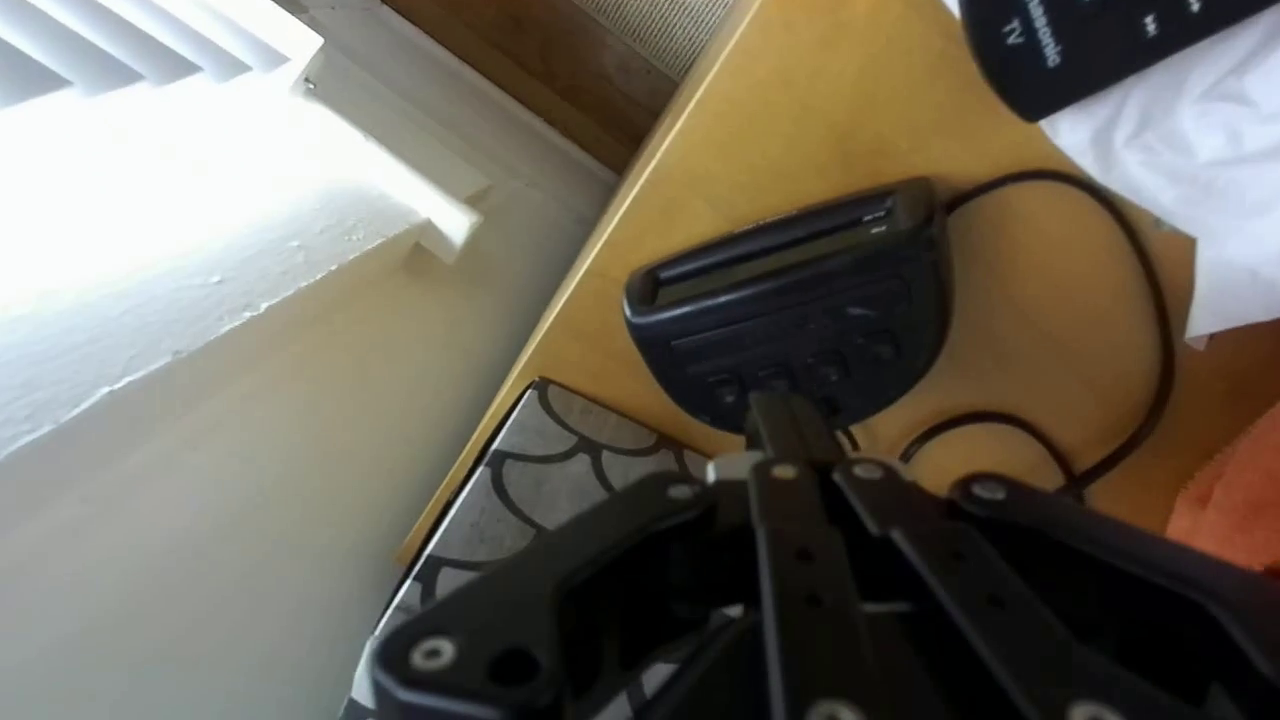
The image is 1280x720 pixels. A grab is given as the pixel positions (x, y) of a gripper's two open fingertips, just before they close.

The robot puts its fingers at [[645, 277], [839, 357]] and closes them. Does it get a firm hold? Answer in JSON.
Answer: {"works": false, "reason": "too_narrow"}

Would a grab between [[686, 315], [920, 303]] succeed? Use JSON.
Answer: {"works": false, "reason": "too_narrow"}

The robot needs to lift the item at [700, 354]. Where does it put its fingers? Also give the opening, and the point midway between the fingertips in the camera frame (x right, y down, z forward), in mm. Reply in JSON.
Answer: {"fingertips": [[757, 198], [826, 414]], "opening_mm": 80, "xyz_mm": [48, -16, 239]}

